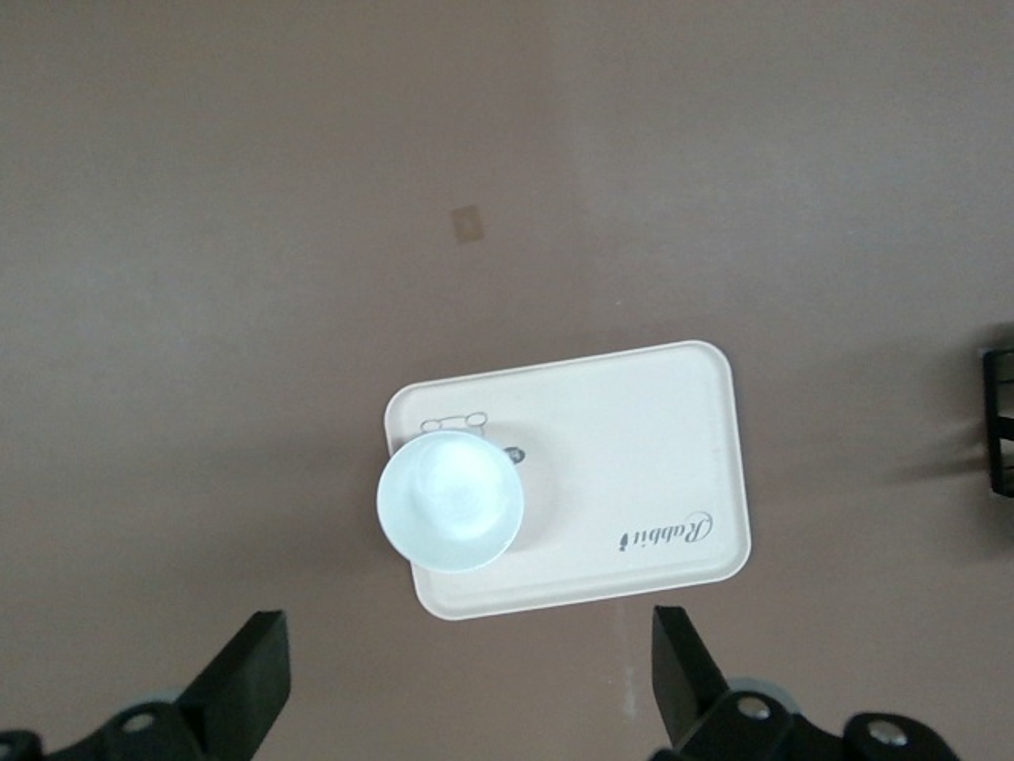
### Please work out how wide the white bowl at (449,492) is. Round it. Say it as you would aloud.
twelve centimetres

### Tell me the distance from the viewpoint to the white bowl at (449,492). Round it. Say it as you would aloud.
fifty-four centimetres

